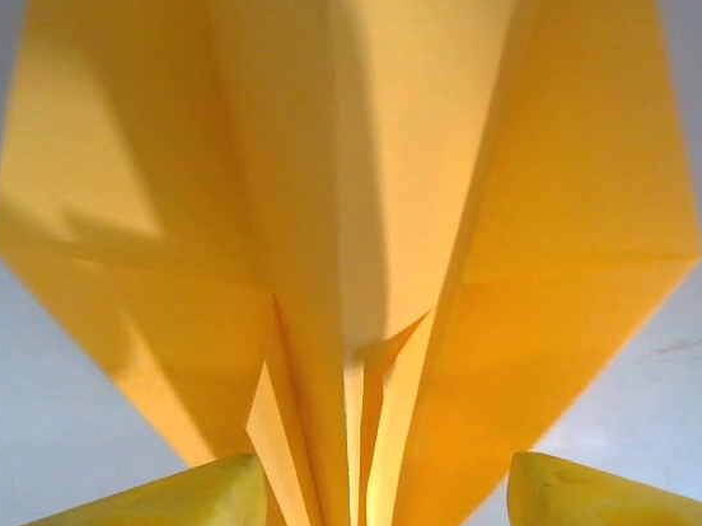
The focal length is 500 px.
The end effector points straight at the paper plane seen at (391, 217) after shifting 0.1 centimetres right and 4.1 centimetres up.
